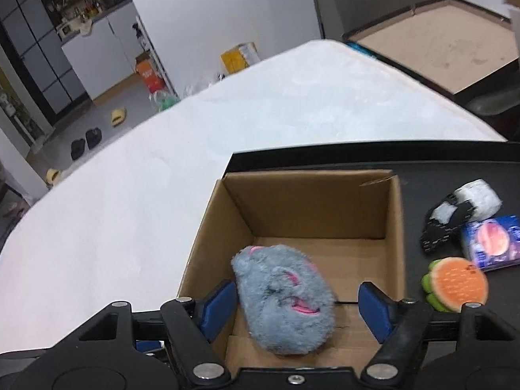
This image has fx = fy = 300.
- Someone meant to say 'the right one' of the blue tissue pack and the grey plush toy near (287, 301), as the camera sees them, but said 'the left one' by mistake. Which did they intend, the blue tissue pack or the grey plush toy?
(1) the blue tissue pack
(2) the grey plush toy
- 1
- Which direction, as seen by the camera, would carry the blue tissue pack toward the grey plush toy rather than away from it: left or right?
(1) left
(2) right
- 1
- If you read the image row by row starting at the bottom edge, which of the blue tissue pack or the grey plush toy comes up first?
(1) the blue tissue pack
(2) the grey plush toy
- 2
